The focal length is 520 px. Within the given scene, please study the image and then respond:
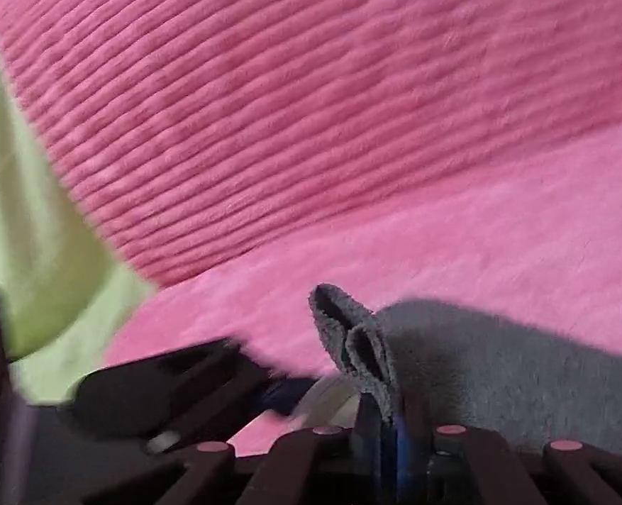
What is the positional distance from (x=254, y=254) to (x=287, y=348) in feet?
0.63

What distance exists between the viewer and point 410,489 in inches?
3.52

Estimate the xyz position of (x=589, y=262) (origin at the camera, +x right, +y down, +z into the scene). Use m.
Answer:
(0.183, 0.005, 0.318)

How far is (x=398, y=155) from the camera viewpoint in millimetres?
499

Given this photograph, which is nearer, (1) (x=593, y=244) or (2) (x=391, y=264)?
(1) (x=593, y=244)

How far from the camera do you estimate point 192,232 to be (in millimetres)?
570

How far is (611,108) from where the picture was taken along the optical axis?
0.44 m

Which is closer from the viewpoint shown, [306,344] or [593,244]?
[593,244]

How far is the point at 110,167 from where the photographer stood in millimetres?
535

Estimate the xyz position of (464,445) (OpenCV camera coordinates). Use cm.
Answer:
(2.7, 3.4, 8.7)

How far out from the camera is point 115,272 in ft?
2.15

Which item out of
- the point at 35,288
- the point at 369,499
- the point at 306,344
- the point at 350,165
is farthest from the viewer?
the point at 35,288

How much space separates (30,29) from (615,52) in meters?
0.59

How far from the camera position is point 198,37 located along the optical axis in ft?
1.52

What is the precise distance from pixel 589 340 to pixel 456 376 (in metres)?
0.15

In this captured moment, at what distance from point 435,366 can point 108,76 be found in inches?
18.21

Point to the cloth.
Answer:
(545, 385)

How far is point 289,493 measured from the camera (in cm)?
7.1
